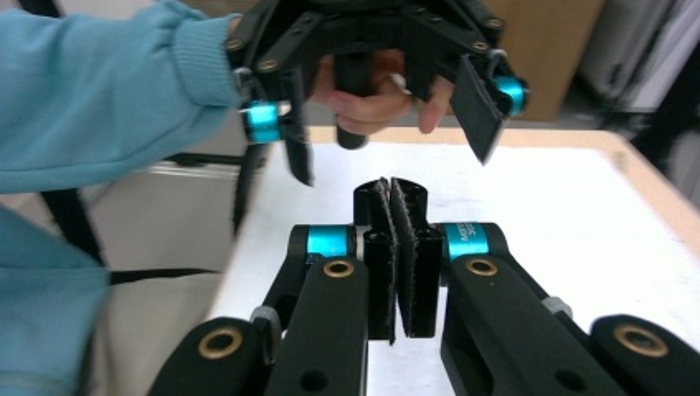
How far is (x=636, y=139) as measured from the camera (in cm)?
124.4

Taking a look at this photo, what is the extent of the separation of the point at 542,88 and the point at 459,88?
6.573 feet

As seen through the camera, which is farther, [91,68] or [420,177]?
[420,177]

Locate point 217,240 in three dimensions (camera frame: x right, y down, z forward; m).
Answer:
(-0.534, 0.173, 1.441)

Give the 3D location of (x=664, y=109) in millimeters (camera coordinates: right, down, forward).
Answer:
(999, -278, 1131)

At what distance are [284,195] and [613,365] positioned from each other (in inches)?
17.26

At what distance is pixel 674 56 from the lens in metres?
1.425

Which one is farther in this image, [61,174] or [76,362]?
[76,362]

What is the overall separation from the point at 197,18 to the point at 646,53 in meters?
1.392

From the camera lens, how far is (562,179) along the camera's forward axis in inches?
19.49

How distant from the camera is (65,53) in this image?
11.55 inches

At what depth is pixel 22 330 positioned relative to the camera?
0.337 m

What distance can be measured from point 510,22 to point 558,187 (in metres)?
1.486

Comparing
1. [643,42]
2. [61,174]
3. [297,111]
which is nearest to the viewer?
[297,111]

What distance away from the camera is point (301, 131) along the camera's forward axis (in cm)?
14.3

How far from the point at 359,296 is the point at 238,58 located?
0.128 m

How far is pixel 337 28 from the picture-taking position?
0.173 meters

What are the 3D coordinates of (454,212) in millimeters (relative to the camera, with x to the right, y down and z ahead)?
(130, 18, 446)

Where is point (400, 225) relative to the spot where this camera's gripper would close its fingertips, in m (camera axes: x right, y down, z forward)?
(0.004, 0.001, -0.022)

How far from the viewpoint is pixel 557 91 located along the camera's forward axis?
1.851 m

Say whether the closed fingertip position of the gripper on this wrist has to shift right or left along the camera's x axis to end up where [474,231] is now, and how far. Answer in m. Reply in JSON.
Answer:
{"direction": "right", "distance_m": 0.021}

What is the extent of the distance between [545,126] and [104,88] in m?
2.090

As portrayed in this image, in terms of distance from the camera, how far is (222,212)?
61.80 inches

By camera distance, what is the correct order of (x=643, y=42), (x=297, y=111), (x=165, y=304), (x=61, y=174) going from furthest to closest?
(x=643, y=42) → (x=165, y=304) → (x=61, y=174) → (x=297, y=111)

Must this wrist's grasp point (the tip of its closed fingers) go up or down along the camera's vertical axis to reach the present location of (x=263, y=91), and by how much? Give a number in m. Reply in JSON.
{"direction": "up", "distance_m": 0.050}

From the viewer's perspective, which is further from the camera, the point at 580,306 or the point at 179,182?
the point at 179,182

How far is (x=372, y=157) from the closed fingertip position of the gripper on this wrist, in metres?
0.429
